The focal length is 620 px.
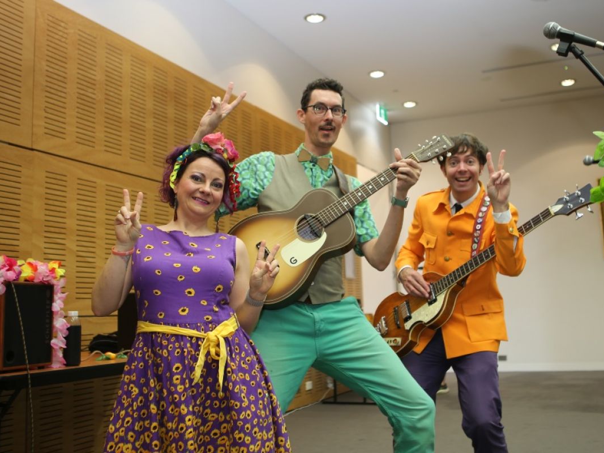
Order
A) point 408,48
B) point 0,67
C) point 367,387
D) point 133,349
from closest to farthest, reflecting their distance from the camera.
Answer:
point 133,349, point 367,387, point 0,67, point 408,48

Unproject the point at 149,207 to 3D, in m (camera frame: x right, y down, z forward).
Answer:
(-1.13, -0.14, 4.61)

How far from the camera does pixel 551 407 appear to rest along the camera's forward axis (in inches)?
229

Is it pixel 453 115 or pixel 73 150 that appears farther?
pixel 453 115

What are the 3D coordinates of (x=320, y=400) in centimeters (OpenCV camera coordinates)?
(20, 191, 681)

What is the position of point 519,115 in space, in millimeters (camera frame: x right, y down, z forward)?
(3368, -1710, 9567)

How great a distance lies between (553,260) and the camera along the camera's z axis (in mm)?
9149

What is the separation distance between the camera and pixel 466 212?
3000 millimetres

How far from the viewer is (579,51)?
2.45m

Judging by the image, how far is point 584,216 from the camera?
8.92m

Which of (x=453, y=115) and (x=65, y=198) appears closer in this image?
(x=65, y=198)

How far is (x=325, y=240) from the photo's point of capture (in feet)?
8.41

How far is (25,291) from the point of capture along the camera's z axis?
2.71 metres

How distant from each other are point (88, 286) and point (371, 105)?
20.6 ft

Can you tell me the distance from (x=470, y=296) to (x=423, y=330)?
27cm

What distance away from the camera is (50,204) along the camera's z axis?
3.77 m

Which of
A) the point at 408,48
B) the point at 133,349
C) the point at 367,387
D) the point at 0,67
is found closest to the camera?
the point at 133,349

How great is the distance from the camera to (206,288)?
6.62 ft

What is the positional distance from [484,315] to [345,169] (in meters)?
5.17

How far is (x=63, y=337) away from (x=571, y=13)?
232 inches

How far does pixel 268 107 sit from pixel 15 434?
13.2ft

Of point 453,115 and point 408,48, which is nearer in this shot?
point 408,48

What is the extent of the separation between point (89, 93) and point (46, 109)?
40 centimetres
